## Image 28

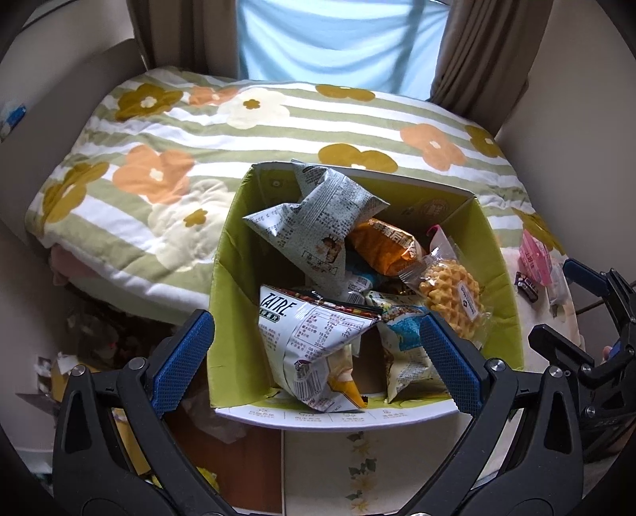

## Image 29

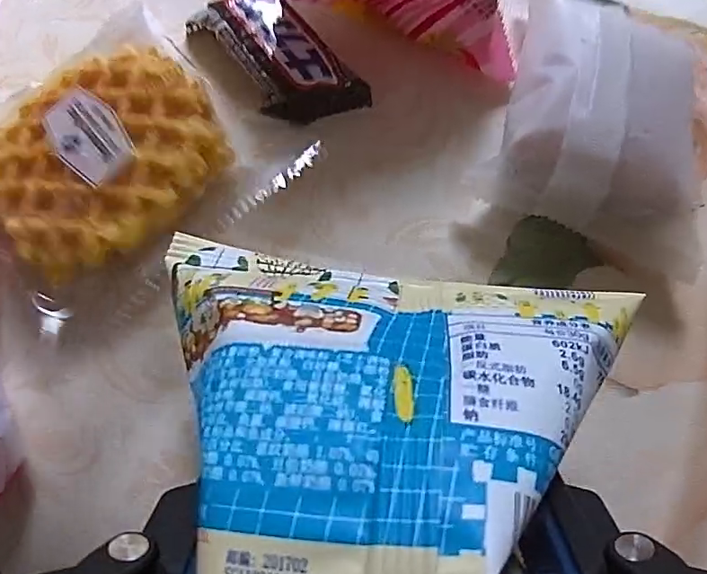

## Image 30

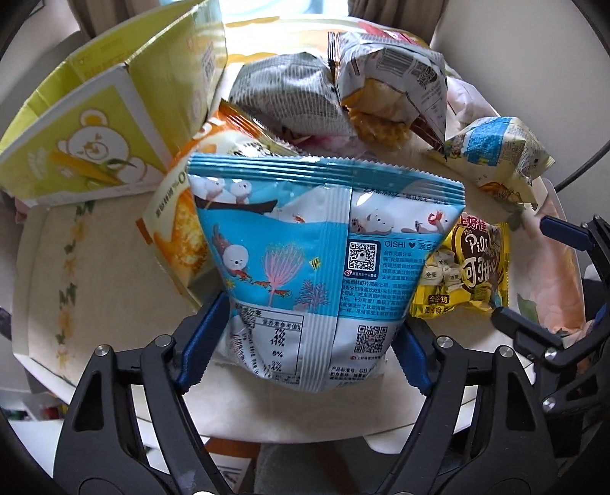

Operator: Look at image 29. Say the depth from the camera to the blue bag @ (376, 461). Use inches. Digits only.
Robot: 3.0
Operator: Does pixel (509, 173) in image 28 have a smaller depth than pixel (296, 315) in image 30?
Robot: no
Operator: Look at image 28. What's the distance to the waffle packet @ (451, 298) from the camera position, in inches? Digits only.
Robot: 7.9
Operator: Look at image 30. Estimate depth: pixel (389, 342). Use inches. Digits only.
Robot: 3.0
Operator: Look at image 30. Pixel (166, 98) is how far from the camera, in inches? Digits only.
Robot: 4.4
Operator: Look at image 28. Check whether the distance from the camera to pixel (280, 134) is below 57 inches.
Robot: yes
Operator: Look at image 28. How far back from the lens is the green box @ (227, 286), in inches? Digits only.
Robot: 7.9
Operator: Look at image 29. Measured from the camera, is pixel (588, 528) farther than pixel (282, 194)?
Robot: no
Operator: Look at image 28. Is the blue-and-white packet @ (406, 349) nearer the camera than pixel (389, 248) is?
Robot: yes
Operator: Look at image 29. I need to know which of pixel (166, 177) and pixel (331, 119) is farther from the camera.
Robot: pixel (331, 119)
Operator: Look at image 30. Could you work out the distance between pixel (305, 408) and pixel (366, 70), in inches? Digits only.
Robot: 8.6
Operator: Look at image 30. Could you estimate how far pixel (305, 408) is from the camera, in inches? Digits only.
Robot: 4.4
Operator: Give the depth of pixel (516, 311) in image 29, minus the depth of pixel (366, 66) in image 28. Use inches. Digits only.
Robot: -38.9
